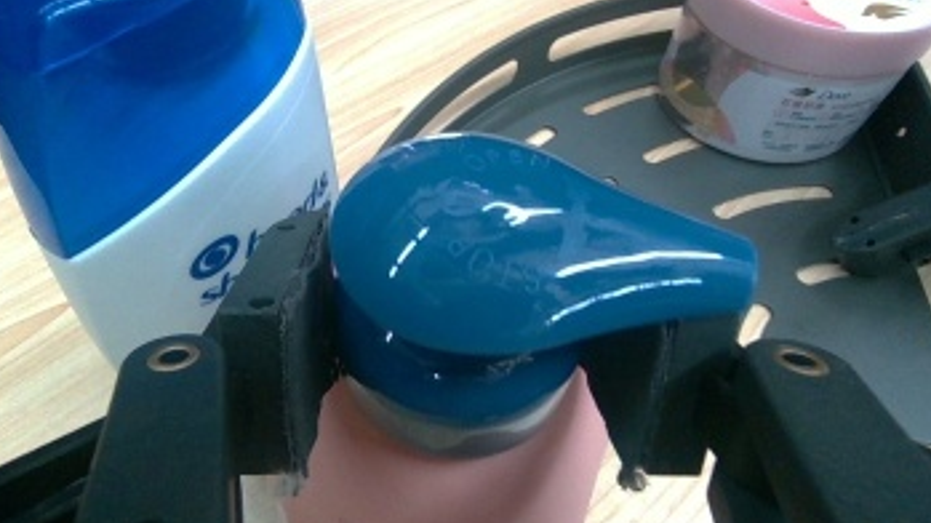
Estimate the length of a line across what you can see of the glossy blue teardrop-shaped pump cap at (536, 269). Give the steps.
Real size: about 4.0 cm
Edges: (470, 423), (579, 171)
Size in the image = sqrt((579 - 470)^2 + (423 - 171)^2) = 275 px
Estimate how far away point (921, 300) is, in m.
0.222
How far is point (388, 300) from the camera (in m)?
0.078
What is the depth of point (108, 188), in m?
0.081
